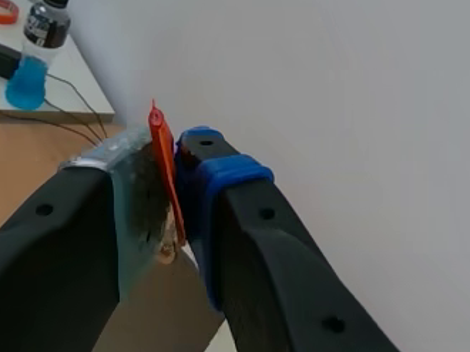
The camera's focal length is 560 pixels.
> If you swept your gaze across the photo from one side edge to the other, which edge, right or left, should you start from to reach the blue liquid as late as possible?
right
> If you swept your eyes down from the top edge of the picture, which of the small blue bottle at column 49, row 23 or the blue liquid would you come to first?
the small blue bottle
